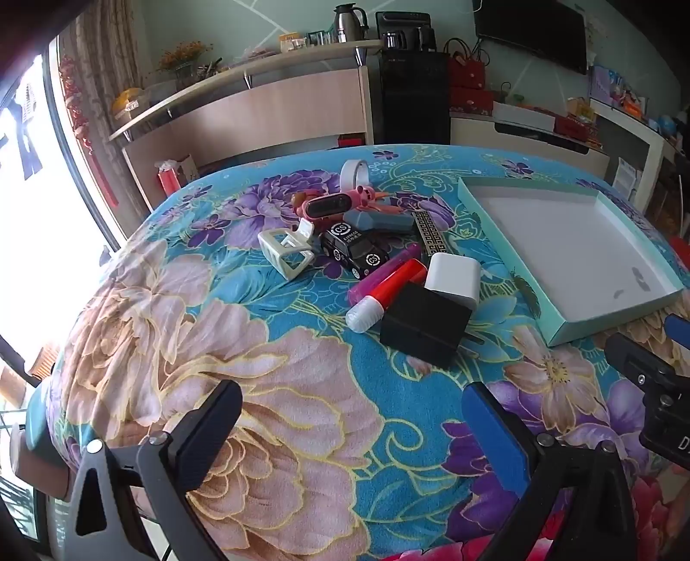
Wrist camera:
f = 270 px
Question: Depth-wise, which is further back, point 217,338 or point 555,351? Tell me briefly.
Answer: Point 217,338, it's more distant.

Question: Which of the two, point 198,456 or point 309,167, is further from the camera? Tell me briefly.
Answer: Farther: point 309,167

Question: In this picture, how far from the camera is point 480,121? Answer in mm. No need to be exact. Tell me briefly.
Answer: Approximately 1023 mm.

